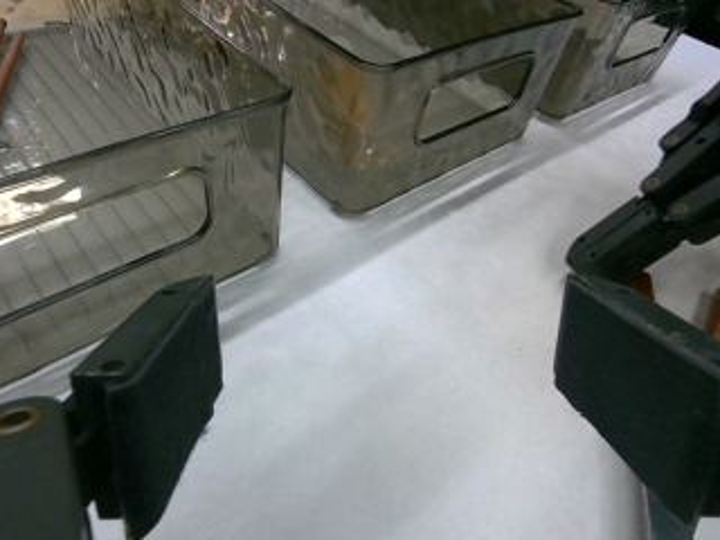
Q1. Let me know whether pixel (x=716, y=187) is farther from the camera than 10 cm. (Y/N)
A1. Y.

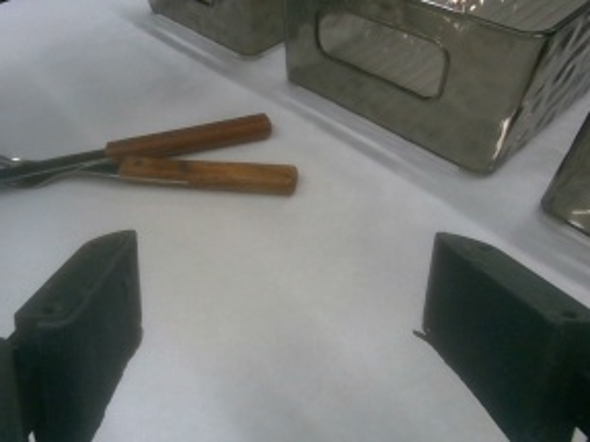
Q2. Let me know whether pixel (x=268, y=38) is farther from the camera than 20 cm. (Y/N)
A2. Y.

